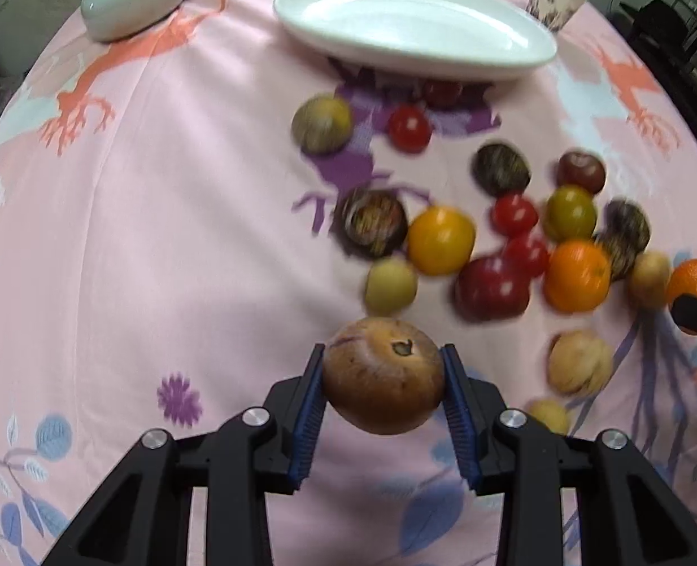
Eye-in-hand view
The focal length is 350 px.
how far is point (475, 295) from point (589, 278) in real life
roughly 7.2cm
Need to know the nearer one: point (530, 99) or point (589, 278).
point (589, 278)
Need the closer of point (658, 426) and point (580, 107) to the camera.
point (658, 426)
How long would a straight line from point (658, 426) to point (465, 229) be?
roughly 22.1cm
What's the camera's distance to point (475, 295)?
roughly 16.8cm
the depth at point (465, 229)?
roughly 17.5cm
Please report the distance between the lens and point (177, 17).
roughly 26.4cm
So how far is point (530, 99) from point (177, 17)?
roughly 38.2cm
